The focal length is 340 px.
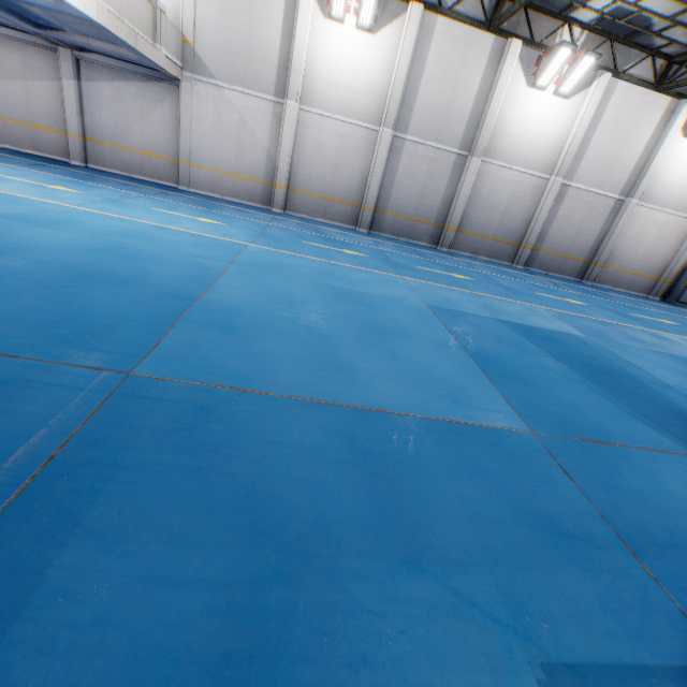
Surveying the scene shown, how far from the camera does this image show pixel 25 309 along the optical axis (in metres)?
3.54

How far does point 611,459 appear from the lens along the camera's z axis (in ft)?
11.6

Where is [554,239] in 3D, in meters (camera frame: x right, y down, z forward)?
(10.24, -5.03, 16.67)

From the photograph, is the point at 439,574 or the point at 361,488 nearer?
the point at 439,574

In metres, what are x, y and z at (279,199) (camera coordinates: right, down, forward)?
(-2.75, -6.22, 14.80)

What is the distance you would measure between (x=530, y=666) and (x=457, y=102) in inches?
671

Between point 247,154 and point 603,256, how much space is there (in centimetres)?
1742

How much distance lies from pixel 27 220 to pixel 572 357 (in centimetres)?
1013

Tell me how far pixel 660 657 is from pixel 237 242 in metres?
8.83

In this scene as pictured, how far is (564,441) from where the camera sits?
3.64 metres

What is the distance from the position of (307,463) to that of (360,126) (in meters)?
15.1

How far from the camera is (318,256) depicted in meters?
9.02

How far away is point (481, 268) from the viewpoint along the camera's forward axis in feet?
45.2

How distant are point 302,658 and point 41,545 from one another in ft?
4.52

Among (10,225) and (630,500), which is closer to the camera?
(630,500)

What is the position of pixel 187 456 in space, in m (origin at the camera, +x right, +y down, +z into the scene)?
(-1.08, 0.78, 2.37)

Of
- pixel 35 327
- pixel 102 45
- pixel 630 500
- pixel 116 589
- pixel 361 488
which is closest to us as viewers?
pixel 116 589

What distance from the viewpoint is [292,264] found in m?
7.63

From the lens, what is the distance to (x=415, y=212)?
15.7 m

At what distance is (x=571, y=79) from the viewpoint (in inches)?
528

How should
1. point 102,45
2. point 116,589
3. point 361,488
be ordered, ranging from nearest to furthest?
point 116,589 → point 361,488 → point 102,45

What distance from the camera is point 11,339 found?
306cm

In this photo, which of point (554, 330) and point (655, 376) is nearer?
point (655, 376)
